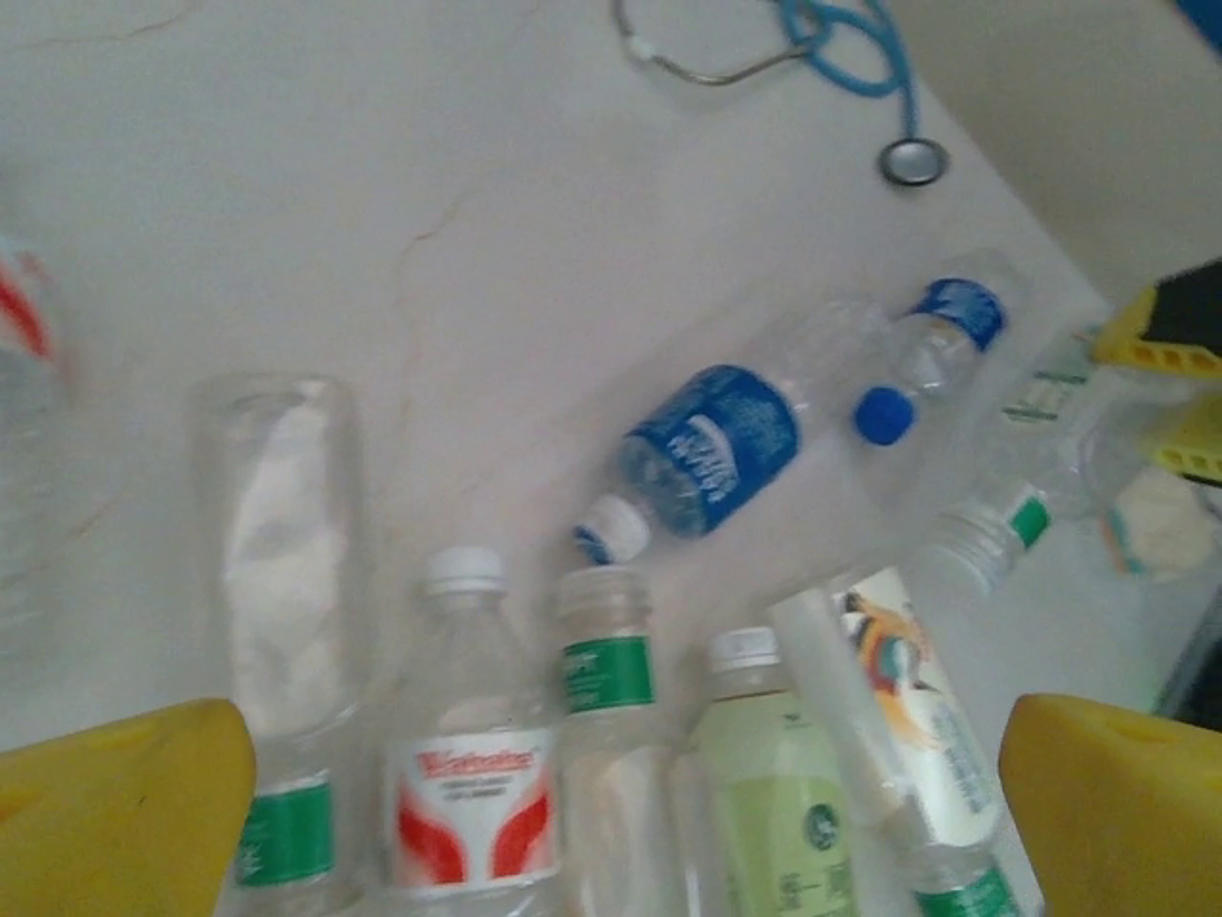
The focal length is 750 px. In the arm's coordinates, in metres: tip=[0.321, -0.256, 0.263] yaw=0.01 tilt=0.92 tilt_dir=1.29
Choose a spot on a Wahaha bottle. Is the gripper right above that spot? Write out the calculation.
Wahaha bottle: at (468, 759)
Going straight down, the gripper lands at: (431, 768)
Error right in the image ≈ 0.012 m
Error up in the image ≈ 0.003 m
Image right, in the arm's axes = (cos(yaw), sin(yaw)) = (cos(0.01), sin(0.01)) = (1.000, 0.010)
Image up, in the arm's axes = (-sin(yaw), cos(yaw)) = (-0.010, 1.000)
Move = error right × image right + error up × image up = 0.012 × (1.000, 0.010) + 0.003 × (-0.010, 1.000) = (0.012, 0.003) m
New position = tip + move = (0.321, -0.256) + (0.012, 0.003) = (0.333, -0.253) m
Distance to move = √(0.012² + 0.003²) = 0.012 m
Lined up (within 0.02 m)? 0.012 < 0.02, so yes
